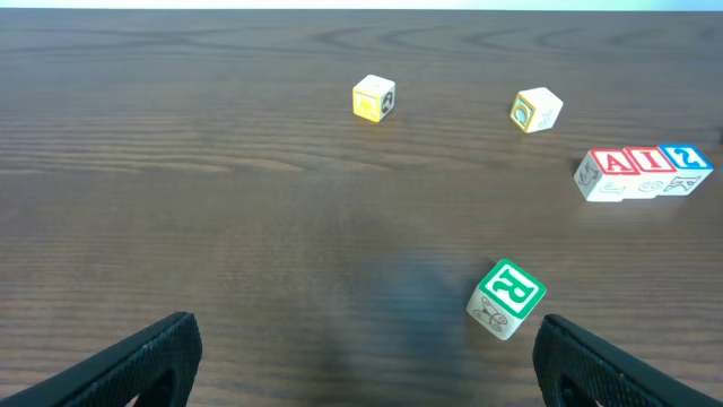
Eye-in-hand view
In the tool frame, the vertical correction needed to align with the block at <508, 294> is 6.4 centimetres down.
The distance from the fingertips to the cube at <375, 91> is 28.3 centimetres.
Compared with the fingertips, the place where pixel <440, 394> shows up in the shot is lower.
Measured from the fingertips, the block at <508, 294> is 13.9 centimetres away.
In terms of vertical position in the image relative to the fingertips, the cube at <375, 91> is further up.
